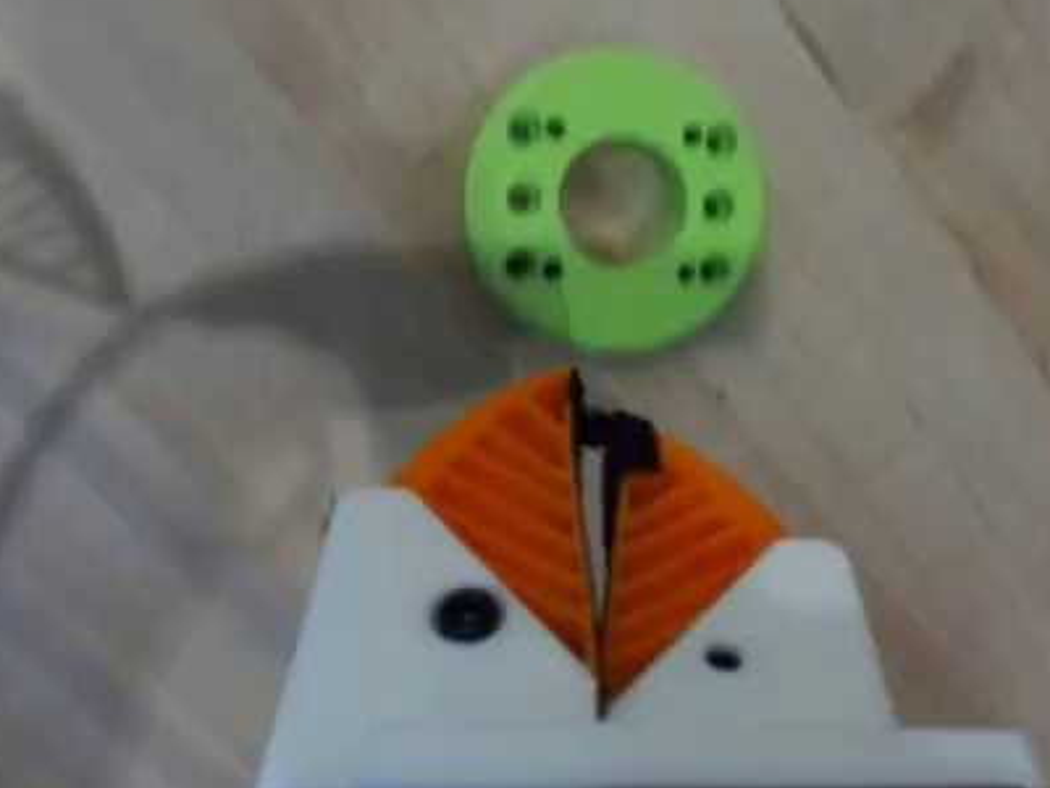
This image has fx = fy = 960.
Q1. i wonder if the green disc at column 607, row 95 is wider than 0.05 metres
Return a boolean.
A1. True

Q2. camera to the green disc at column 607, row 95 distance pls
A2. Somewhere near 26.6 centimetres.

